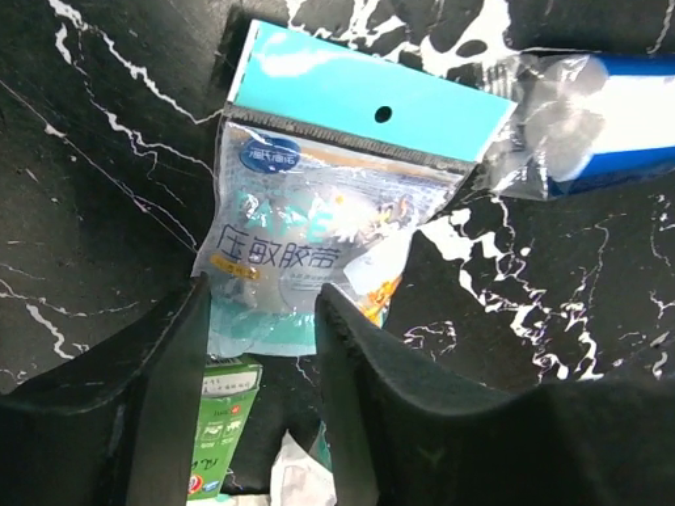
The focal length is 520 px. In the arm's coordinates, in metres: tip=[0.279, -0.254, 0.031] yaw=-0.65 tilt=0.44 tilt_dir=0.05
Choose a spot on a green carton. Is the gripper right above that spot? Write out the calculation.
Green carton: at (216, 425)
Where the gripper would land: (259, 290)
Offset right in the image: about -0.018 m
Offset up in the image: about -0.045 m
Image right, in the arm's axes = (cos(yaw), sin(yaw)) = (cos(-0.65), sin(-0.65)) = (0.796, -0.605)
Image up, in the arm's axes = (-sin(yaw), cos(yaw)) = (0.605, 0.796)
Move = offset right * image right + offset up * image up = -0.018 * (0.796, -0.605) + (-0.045) * (0.605, 0.796) = (-0.042, -0.025) m
Goal = tip + move = (0.279, -0.254) + (-0.042, -0.025) = (0.237, -0.279) m
Distance to move = sqrt((-0.042)^2 + (-0.025)^2) = 0.049 m
Lined up (within 0.02 m)? 0.049 >= 0.02, so no
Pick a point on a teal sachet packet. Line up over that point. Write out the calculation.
Teal sachet packet: at (315, 189)
Where the gripper would land: (259, 290)
Offset right in the image: about 0.015 m
Offset up in the image: about 0.034 m
Image right, in the arm's axes = (cos(yaw), sin(yaw)) = (cos(-0.65), sin(-0.65)) = (0.796, -0.605)
Image up, in the arm's axes = (-sin(yaw), cos(yaw)) = (0.605, 0.796)
Move = offset right * image right + offset up * image up = 0.015 * (0.796, -0.605) + 0.034 * (0.605, 0.796) = (0.033, 0.018) m
Goal = tip + move = (0.279, -0.254) + (0.033, 0.018) = (0.312, -0.236) m
Distance to move = sqrt(0.033^2 + 0.018^2) = 0.038 m
Already lined up (within 0.02 m)? 0.038 >= 0.02, so no
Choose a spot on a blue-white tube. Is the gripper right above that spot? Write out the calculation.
Blue-white tube: at (603, 123)
Where the gripper would land: (259, 290)
Offset right in the image: about 0.093 m
Offset up in the image: about 0.045 m
Image right, in the arm's axes = (cos(yaw), sin(yaw)) = (cos(-0.65), sin(-0.65)) = (0.796, -0.605)
Image up, in the arm's axes = (-sin(yaw), cos(yaw)) = (0.605, 0.796)
Move = offset right * image right + offset up * image up = 0.093 * (0.796, -0.605) + 0.045 * (0.605, 0.796) = (0.101, -0.020) m
Goal = tip + move = (0.279, -0.254) + (0.101, -0.020) = (0.380, -0.274) m
Distance to move = sqrt(0.101^2 + (-0.020)^2) = 0.103 m
Lined up (within 0.02 m)? 0.103 >= 0.02, so no
